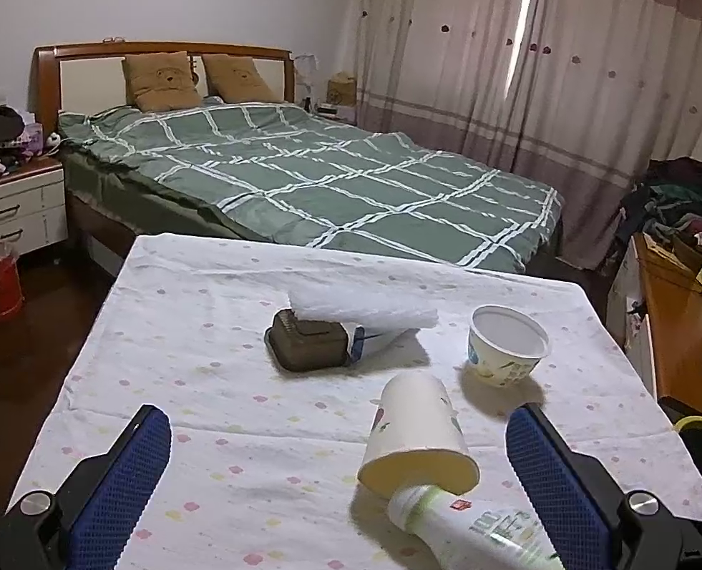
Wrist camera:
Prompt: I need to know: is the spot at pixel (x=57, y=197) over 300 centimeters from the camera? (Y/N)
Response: N.

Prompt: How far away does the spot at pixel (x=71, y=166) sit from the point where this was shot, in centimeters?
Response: 159

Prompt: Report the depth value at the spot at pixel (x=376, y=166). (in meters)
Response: 1.91

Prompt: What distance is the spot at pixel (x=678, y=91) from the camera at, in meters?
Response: 2.21

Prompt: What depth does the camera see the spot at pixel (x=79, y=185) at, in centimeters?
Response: 158

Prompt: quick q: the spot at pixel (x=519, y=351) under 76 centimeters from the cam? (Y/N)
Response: Y.

